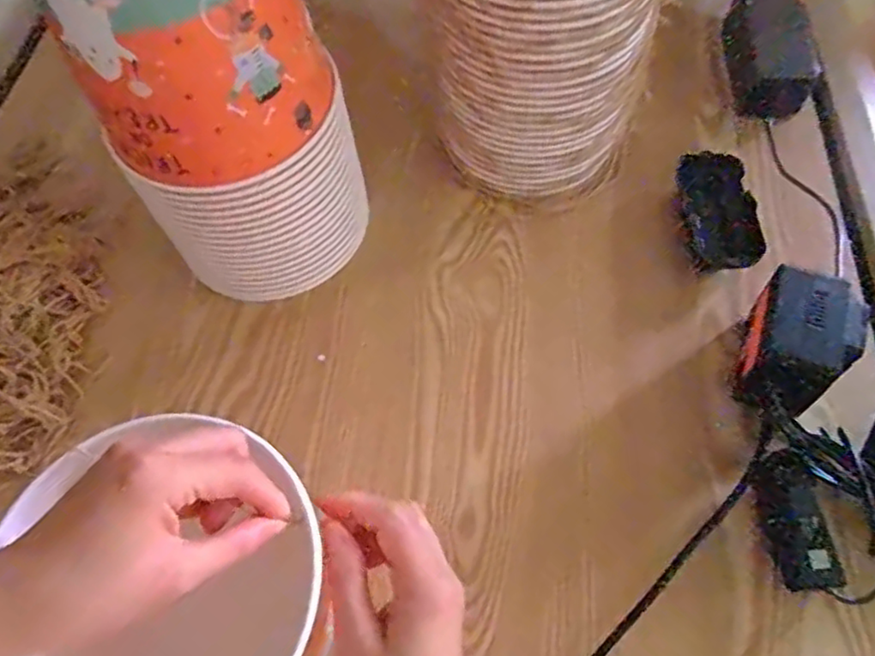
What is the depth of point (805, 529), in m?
0.385
